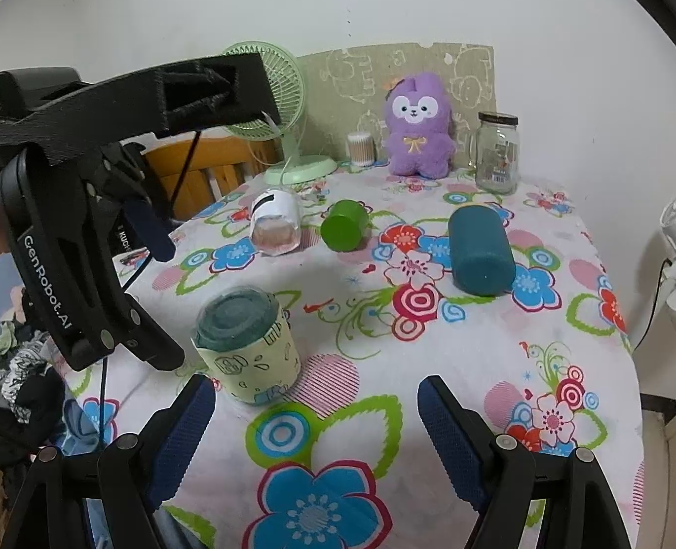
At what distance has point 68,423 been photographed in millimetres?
409

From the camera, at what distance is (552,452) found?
13.5cm

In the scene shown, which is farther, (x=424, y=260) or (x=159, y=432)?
(x=424, y=260)

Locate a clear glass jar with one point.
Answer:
[498,152]

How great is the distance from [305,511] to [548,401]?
0.598 feet

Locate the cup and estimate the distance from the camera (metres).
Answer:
(246, 347), 0.171 metres

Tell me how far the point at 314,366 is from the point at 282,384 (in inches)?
1.38

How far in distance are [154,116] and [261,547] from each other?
8.34 inches

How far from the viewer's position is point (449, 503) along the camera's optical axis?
129mm

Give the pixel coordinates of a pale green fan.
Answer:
[276, 105]

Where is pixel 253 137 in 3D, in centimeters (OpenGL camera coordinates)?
(-16.4, 27.8, -55.2)

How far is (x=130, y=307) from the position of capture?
10.2 centimetres

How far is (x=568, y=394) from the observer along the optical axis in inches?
6.56

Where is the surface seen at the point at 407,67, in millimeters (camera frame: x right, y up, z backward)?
(151, 431, -514)

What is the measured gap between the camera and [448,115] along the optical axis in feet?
1.63

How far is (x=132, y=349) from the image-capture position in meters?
0.10

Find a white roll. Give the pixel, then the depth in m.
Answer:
(276, 224), 0.338 m

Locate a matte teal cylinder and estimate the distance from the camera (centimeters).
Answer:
(481, 251), 24.8 centimeters

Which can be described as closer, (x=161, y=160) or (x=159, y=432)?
(x=159, y=432)

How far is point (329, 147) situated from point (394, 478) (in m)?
0.71

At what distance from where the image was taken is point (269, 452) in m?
0.17

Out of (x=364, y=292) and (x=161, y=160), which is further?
(x=161, y=160)

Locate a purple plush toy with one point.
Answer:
(419, 128)
